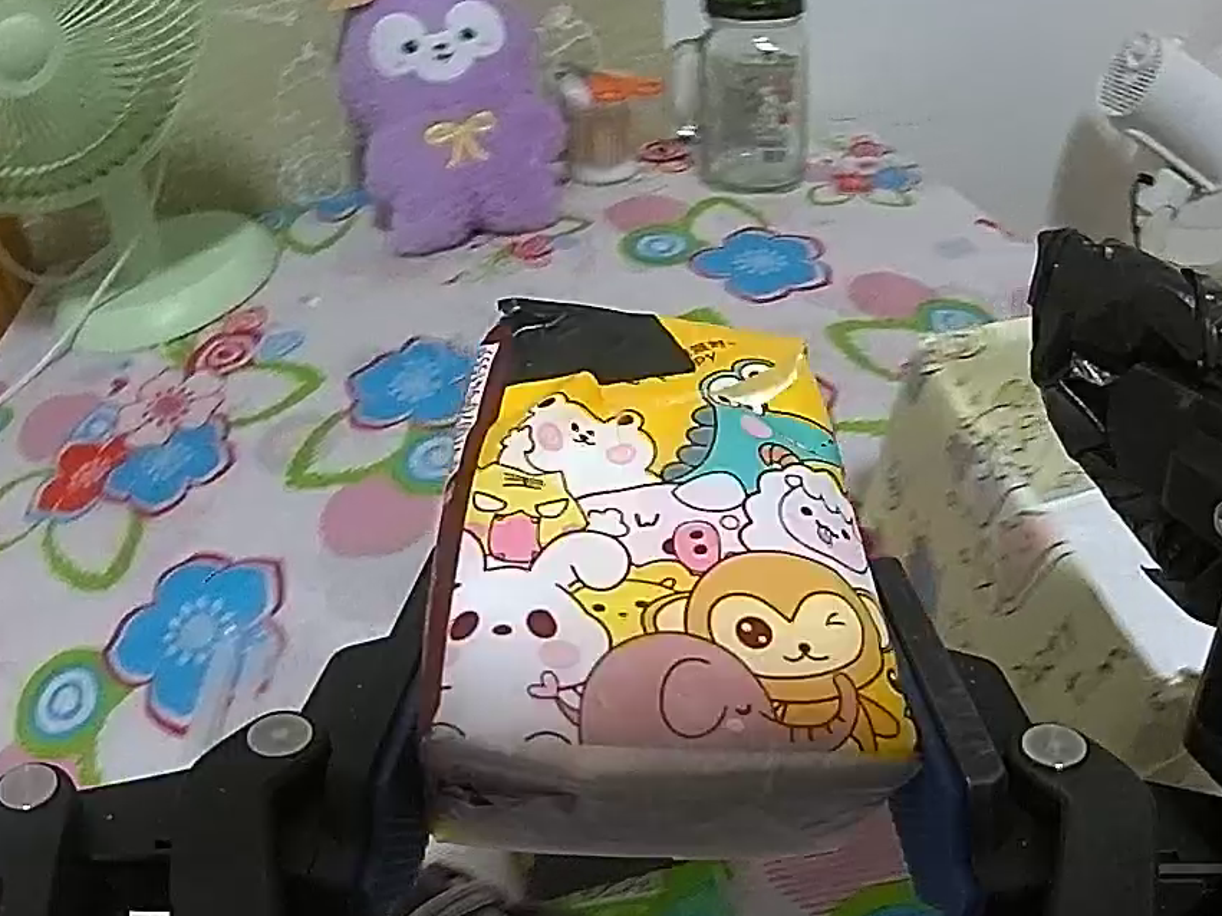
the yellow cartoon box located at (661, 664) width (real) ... 47 millimetres
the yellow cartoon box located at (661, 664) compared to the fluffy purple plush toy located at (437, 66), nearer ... The yellow cartoon box
